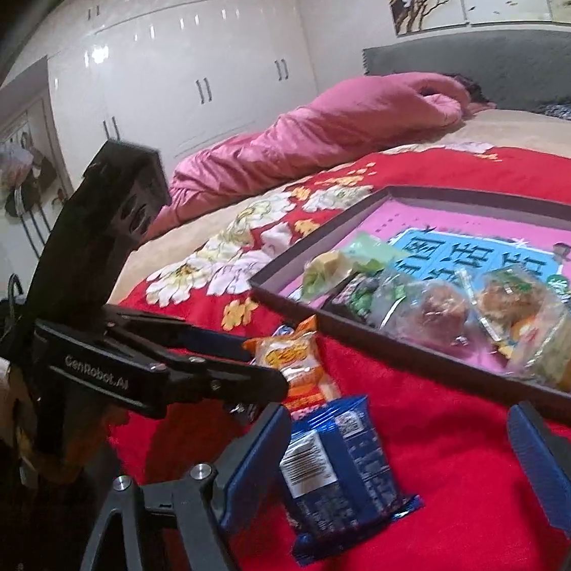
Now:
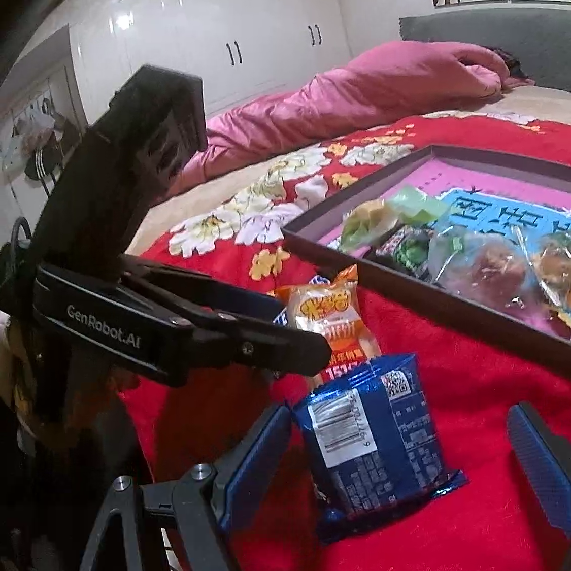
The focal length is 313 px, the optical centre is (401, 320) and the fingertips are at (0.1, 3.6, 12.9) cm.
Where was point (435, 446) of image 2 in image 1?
[389, 475]
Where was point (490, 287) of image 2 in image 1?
[434, 328]
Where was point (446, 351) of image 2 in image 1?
[396, 391]
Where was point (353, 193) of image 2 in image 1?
[313, 241]
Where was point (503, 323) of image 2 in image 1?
[444, 362]
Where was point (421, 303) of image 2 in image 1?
[373, 348]
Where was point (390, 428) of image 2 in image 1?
[347, 461]
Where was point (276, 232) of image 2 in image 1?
[244, 283]
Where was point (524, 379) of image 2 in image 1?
[470, 410]
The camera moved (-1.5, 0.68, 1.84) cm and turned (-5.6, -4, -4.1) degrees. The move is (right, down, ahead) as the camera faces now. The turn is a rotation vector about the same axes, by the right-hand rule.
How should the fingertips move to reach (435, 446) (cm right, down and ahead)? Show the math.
Same point in image 1: (389, 475)
Lens distortion: too large to triangulate
Depth by eye ~ 12.2 cm
Right of the camera ~ 1.4 cm
Down from the camera ~ 5.3 cm
Offset = (right, down, depth) - fingertips = (1.4, 5.3, 12.2) - (0.1, 3.6, 12.9) = (1.3, 1.7, -0.7) cm
Would the fingertips close on that exact spot? maybe
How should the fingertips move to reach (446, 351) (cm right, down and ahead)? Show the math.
Same point in image 1: (396, 391)
Lens distortion: small
Corrected for the turn = (396, 391) rotated by (5.6, 4, 4.1) degrees = (414, 360)
Disparity in x = 414 - 446 = -32 px
Pixels from centre = 414 - 401 = 13 px
Depth = (focal length * move right - pixels from centre * move ahead) / disparity = (313 * (-1.5) - 13 * 1.84) / (-32) = (-469.5 - 23.92) / (-32) = -493.42 / (-32) = 15.4 cm
Right of the camera = (x - centre x) * depth / focal length = (446 - 401) * 15.4 / 313 = 2.2 cm
Down from the camera = (y - centre y) * depth / focal length = (351 - 320) * 15.4 / 313 = 1.5 cm
Offset = (right, down, depth) - fingertips = (2.2, 1.5, 15.4) - (0.1, 3.6, 12.9) = (2.1, -2.1, 2.5) cm
Would the fingertips close on that exact spot? no
